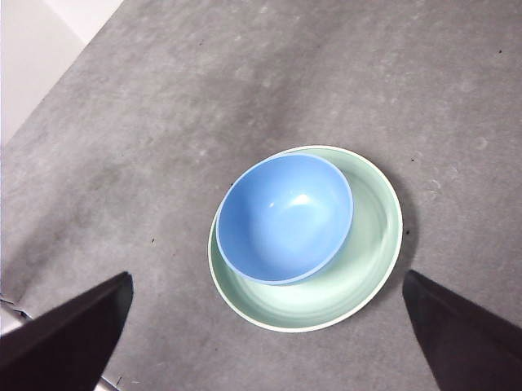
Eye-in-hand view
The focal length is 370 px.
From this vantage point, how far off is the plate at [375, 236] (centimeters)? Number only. 35.8
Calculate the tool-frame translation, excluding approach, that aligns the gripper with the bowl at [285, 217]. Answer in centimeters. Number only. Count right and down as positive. (1.9, 9.8)
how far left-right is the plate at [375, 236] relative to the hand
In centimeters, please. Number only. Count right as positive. 10.5
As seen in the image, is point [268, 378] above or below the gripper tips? below
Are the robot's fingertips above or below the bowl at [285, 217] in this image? below
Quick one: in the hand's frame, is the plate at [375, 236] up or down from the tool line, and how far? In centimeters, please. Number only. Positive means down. 9.6
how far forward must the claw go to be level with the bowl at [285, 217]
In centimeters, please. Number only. 26.5
